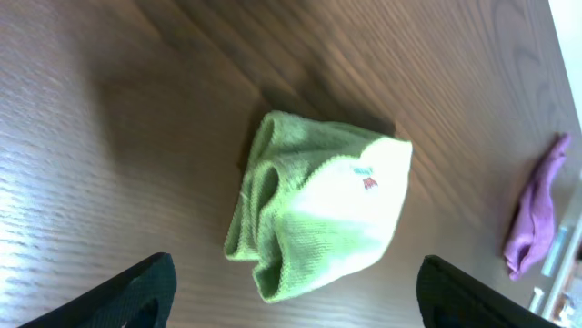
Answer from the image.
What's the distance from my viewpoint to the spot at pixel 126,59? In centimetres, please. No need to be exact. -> Its depth is about 15 cm.
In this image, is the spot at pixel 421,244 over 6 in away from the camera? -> Yes
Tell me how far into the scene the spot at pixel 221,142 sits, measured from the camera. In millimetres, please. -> It's about 188 mm away.
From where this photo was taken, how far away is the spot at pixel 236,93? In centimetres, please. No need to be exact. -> I'd say 19 cm.
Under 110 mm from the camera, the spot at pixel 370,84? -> No
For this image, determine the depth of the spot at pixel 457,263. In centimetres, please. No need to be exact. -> Somewhere near 46 cm.
